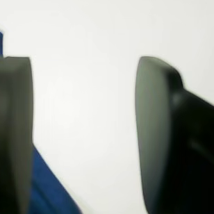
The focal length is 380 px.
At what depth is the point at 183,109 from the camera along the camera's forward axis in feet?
0.281

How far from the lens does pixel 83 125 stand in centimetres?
24.5

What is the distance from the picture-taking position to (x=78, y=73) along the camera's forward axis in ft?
0.830

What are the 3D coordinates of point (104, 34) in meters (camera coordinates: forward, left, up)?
(0.255, 0.002, 0.049)

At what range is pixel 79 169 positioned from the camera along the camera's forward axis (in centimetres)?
23.9

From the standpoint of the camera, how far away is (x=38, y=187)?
23.8 centimetres

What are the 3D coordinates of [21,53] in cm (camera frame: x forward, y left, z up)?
(26.5, 6.0, 3.7)

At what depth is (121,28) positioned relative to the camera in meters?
0.252

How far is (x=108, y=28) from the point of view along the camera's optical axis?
255 mm

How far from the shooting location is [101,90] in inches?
9.72

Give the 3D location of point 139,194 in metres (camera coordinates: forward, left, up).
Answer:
(0.227, -0.019, -0.052)

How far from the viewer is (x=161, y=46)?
0.795 ft
